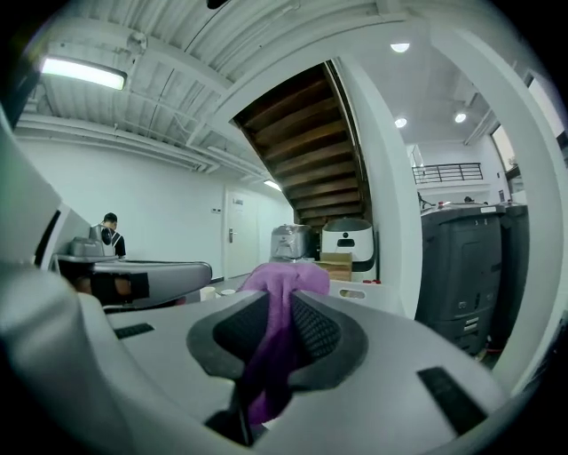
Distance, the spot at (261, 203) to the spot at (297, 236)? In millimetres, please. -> I get 2378 millimetres.
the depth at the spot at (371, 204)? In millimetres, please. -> It's about 2001 millimetres away.
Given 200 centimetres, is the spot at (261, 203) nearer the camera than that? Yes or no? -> No.
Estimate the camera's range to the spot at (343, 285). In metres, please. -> Maybe 0.371 metres.
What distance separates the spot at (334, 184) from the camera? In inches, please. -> It's 76.2 inches away.
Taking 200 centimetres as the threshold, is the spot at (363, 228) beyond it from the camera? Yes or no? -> No.
